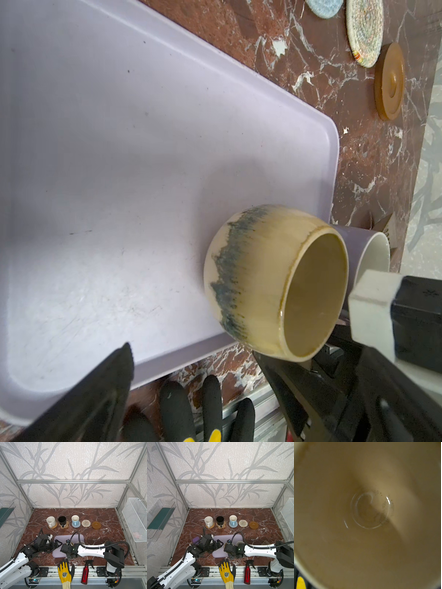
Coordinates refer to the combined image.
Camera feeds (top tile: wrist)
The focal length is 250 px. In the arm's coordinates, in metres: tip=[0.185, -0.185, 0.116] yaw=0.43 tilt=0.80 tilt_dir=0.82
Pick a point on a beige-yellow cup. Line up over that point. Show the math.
Beige-yellow cup: pixel (260, 275)
Going straight down, the gripper lands at: (134, 278)
Error right in the picture ≈ 0.044 m
Error up in the picture ≈ 0.012 m
Picture right, in the arm's axes = (cos(yaw), sin(yaw)) = (cos(0.43), sin(0.43)) = (0.909, 0.417)
Picture up, in the arm's axes = (-sin(yaw), cos(yaw)) = (-0.417, 0.909)
Move = error right × picture right + error up × picture up = 0.044 × (0.909, 0.417) + 0.012 × (-0.417, 0.909) = (0.035, 0.029) m
Goal = tip + move = (0.185, -0.185) + (0.035, 0.029) = (0.220, -0.156) m
Length of the move = √(0.035² + 0.029²) = 0.045 m
Lined up before the move (within 0.02 m)? 0.045 ≥ 0.02, so no
